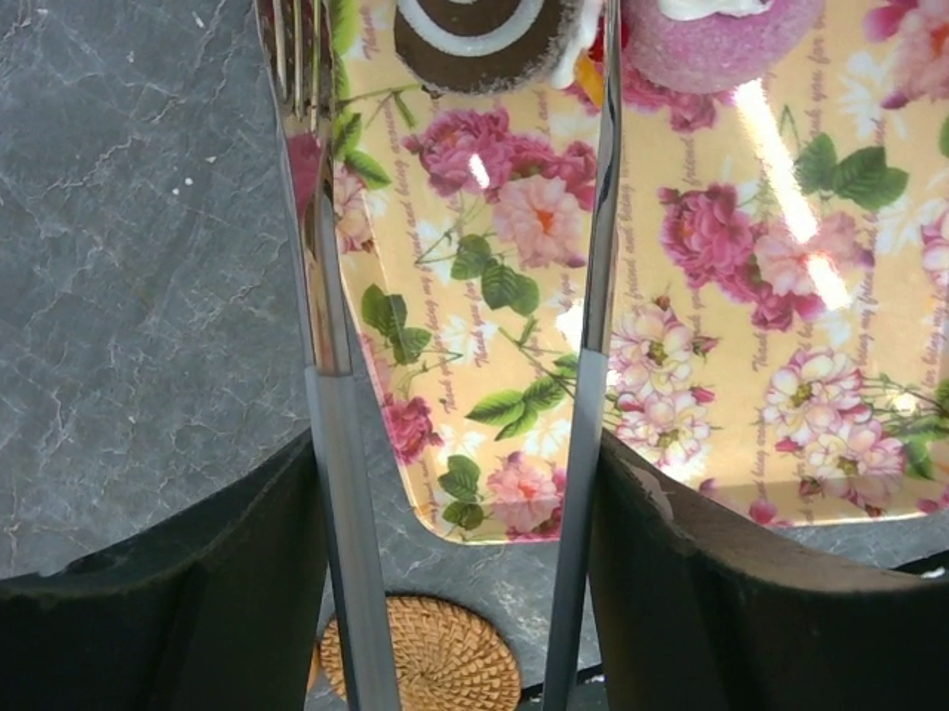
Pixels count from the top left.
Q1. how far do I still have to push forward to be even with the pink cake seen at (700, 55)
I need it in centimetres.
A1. about 8.9cm

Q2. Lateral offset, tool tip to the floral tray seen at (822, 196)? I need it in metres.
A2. 0.118m right

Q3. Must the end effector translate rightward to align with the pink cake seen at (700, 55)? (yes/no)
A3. yes

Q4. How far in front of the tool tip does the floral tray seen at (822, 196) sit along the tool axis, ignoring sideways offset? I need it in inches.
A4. about 3.5in

